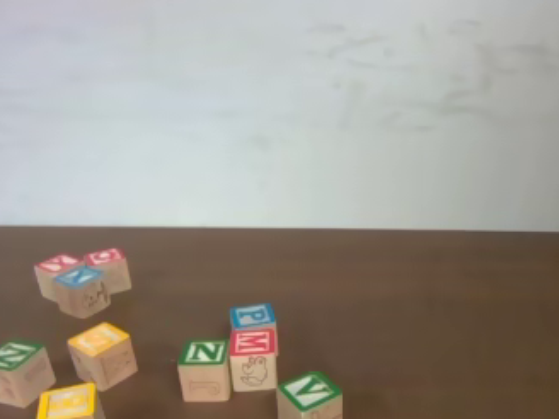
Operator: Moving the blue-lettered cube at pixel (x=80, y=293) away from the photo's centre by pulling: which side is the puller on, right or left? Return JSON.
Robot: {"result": "left"}
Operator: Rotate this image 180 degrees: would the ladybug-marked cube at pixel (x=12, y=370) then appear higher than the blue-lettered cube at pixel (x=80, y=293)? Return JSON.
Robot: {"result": "yes"}
